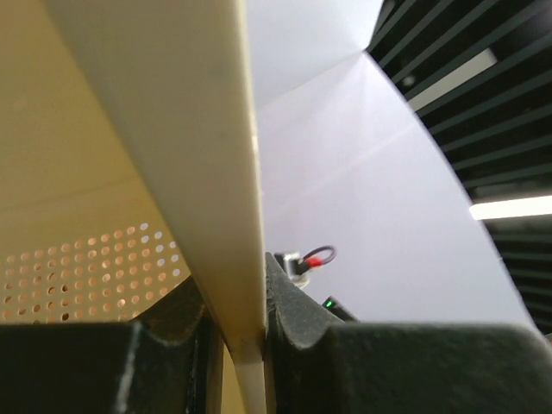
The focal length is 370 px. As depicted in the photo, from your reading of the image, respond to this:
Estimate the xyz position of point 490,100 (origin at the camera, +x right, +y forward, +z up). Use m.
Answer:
(1.135, 2.057, 0.566)

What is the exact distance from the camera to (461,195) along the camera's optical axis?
99.0 centimetres

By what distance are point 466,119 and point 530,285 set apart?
1.192 m

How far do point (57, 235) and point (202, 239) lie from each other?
183mm

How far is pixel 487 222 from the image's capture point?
2586mm

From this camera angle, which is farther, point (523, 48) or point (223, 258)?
point (523, 48)

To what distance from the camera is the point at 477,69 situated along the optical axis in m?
2.010

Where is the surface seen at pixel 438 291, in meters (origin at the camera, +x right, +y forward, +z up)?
(0.400, 0.946, -0.208)

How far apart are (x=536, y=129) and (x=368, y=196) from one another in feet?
4.882

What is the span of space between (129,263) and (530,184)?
2448mm

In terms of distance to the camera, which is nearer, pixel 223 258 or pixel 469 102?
pixel 223 258

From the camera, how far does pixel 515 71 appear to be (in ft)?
6.096

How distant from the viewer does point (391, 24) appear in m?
2.321

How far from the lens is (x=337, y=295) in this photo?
90.4 centimetres

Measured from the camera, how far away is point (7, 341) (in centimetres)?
3.1

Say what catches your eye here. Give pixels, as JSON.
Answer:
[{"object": "rim wall", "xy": [210, 172]}]

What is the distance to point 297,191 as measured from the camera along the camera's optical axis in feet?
3.063

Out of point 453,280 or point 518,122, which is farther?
point 518,122
